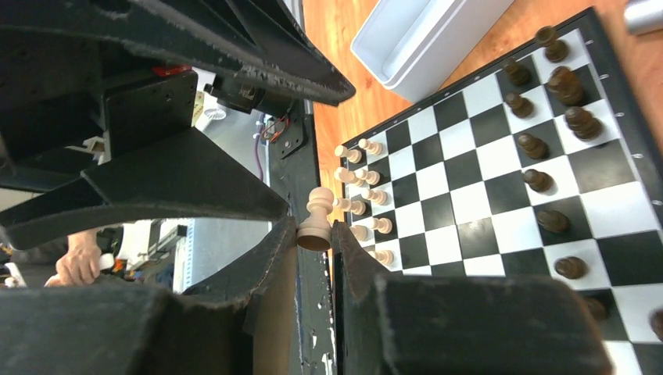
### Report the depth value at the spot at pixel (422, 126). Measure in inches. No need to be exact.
14 inches

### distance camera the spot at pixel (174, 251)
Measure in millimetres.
906 millimetres

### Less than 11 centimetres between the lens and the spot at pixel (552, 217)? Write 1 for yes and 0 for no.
0

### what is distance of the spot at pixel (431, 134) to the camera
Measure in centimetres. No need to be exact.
34 centimetres

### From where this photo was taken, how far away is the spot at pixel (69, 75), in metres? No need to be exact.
0.12 metres

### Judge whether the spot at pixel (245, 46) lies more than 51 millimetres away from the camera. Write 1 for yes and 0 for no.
1

